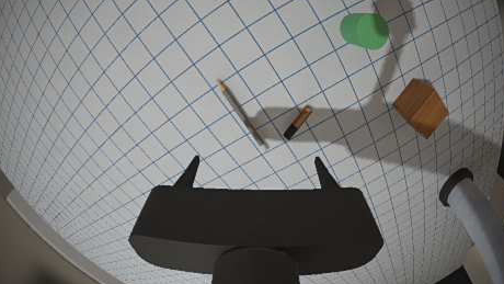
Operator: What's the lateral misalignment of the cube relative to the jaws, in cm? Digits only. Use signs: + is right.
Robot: 18.0
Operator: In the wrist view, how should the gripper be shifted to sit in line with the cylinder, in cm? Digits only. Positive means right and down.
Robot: 9.5, -10.6
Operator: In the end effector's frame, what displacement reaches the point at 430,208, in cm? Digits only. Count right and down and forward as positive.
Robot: 36.4, 20.2, 7.7
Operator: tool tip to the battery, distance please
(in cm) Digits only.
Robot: 8.5
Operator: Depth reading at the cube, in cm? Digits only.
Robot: 19.5
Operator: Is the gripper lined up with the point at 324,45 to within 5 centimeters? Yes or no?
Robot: no
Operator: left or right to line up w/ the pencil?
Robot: left
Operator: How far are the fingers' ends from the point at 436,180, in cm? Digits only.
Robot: 36.1
